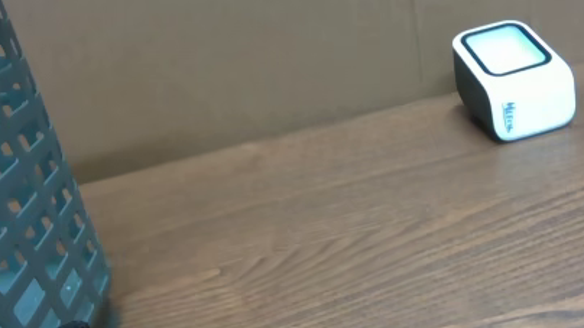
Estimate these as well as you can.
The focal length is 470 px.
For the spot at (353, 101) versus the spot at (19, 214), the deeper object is the spot at (353, 101).
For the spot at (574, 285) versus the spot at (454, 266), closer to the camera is the spot at (574, 285).
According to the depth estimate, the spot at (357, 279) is 13.7 in from the camera.
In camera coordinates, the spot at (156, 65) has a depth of 23.9 in.
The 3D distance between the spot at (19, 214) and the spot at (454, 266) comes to 11.0 in.
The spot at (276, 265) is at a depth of 15.3 in.
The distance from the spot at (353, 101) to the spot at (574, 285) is 15.3 in.
